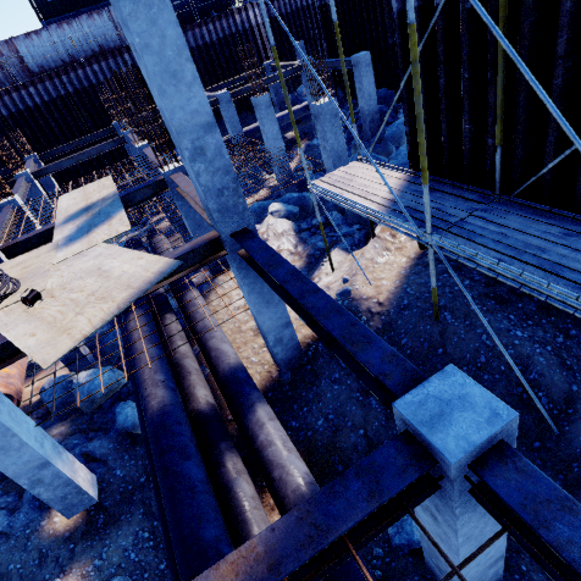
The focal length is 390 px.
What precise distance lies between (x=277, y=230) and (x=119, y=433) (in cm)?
810

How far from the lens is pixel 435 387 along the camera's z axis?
3.00m

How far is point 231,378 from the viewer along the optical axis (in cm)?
769

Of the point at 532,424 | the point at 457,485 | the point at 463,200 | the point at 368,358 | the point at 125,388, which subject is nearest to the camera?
the point at 457,485

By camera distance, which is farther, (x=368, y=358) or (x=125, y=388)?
(x=125, y=388)

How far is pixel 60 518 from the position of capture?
8.13 meters

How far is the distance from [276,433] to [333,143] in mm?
9241

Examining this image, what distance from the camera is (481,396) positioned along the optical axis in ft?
9.32

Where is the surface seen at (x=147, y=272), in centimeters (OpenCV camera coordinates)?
(-229, -28, 627)

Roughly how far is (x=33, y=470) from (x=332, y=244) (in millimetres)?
9515

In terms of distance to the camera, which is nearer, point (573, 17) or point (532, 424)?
point (573, 17)

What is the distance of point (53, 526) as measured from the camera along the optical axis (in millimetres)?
8000

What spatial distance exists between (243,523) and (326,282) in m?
6.40

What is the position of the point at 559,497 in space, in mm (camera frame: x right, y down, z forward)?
(1628, 1250, 2343)

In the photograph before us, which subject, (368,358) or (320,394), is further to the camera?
(320,394)

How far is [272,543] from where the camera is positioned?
260cm

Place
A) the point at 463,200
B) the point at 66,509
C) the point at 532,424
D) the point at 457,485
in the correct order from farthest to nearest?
1. the point at 66,509
2. the point at 463,200
3. the point at 532,424
4. the point at 457,485

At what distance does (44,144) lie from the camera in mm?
25084

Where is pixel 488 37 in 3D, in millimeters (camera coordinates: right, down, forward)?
(2854, -3636, 5601)

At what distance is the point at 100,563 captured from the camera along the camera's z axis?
23.7 ft

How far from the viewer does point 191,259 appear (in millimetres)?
6761

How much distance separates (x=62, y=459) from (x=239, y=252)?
16.9ft

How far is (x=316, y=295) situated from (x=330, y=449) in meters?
3.97
